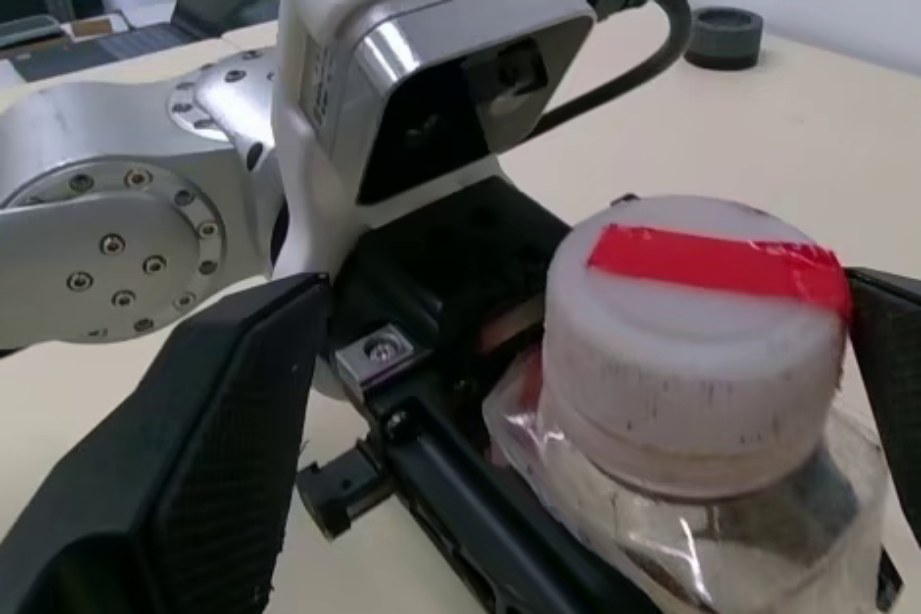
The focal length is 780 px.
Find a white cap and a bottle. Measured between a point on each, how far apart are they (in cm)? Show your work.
White cap: pixel (692, 391), depth ≈ 9.0 cm
Bottle: pixel (669, 420), depth ≈ 9.3 cm
Difference across the image ≈ 0.5 cm
Depth difference = 9.3 - 9.0 = 0.3 cm
Distance = √(difference across the image² + depth difference²) = √(0.5² + 0.3²) = 0.6 cm
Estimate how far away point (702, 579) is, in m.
0.100
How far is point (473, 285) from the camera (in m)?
0.152
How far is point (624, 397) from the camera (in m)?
0.095
